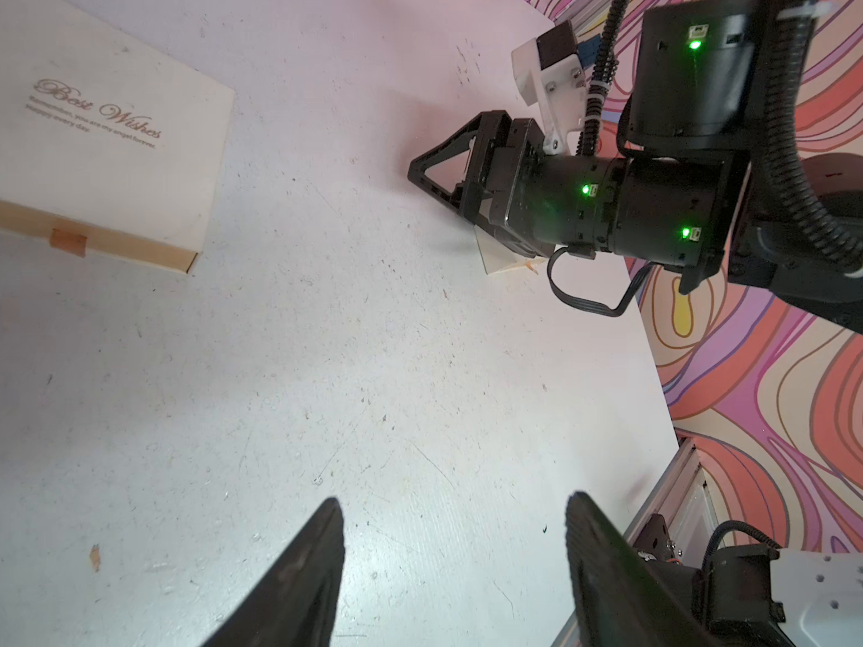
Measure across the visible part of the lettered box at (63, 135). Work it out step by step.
Actual span ≈ 9.3 cm
Opposite edges: (40, 237), (91, 16)
Span in the image = √((91 - 40)² + (237 - 16)²) = 227 px
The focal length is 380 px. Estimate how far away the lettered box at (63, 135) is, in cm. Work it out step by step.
Depth = focal length · actual span / span in the image = 380 · 9.3 / 227 = 15.6 cm
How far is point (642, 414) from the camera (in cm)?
52.7
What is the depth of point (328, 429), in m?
0.230
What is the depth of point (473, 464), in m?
0.302
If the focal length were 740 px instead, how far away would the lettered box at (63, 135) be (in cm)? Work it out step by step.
Depth = focal length · actual span / span in the image = 740 · 9.3 / 227 = 30.3 cm
